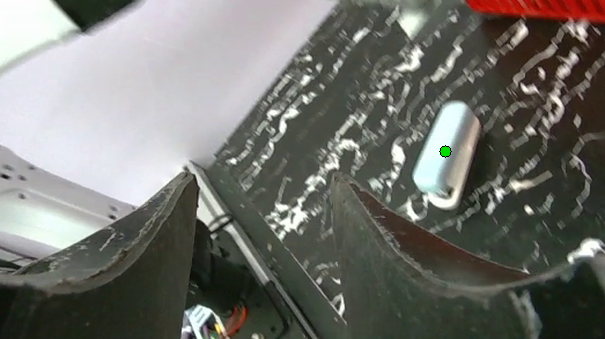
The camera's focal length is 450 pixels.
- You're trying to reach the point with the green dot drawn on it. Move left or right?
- Right.
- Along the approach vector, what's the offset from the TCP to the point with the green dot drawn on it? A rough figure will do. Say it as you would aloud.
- Eighteen centimetres.
